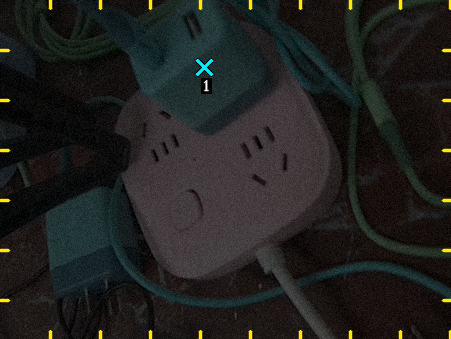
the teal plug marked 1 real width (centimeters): 4.2
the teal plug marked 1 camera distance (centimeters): 16.5
